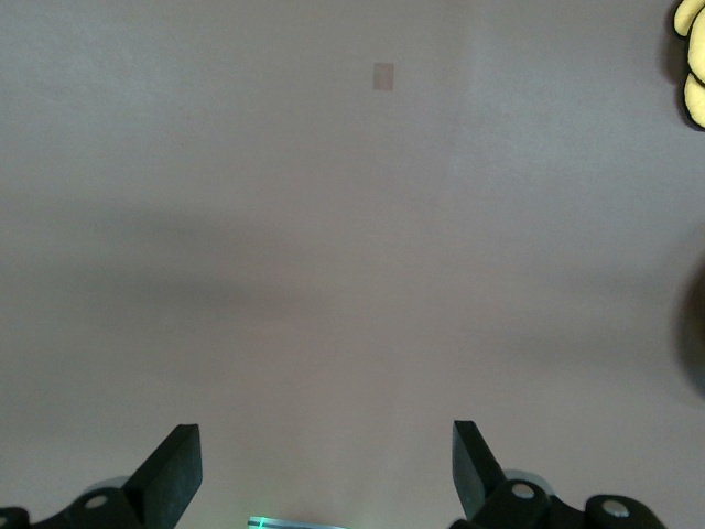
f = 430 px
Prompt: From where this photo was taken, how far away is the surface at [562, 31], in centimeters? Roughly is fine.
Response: 49 centimeters

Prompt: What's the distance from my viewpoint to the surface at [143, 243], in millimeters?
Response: 540 millimeters

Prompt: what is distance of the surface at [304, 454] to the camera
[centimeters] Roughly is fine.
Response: 61 centimeters

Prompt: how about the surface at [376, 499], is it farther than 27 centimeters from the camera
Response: yes

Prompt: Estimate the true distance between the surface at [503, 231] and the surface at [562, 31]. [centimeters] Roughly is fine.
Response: 24 centimeters

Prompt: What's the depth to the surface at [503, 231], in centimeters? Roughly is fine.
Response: 54 centimeters

